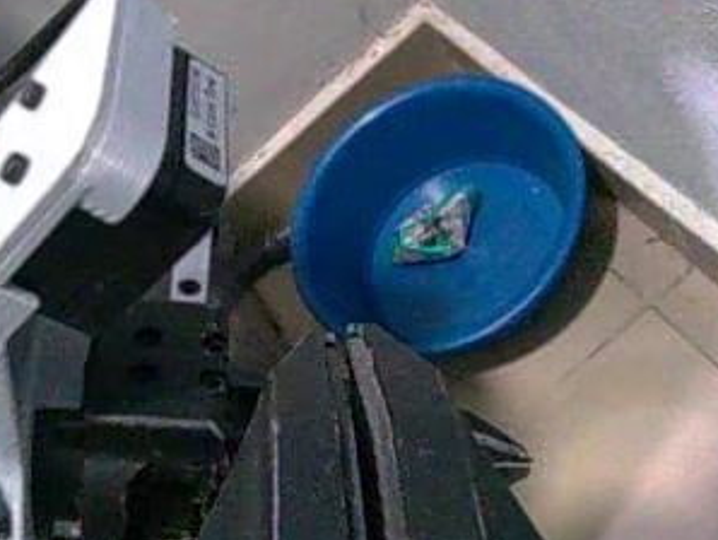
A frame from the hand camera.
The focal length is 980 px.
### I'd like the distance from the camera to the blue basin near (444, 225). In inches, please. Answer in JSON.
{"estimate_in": 36.4}

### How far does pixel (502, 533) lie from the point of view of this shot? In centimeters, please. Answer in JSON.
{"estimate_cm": 7.9}

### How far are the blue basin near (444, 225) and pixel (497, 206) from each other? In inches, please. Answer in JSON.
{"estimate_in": 2.1}

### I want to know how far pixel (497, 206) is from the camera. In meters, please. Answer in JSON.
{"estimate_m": 0.935}

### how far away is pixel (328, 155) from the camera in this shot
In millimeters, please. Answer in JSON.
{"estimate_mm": 938}

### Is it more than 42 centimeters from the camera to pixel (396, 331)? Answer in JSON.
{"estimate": true}

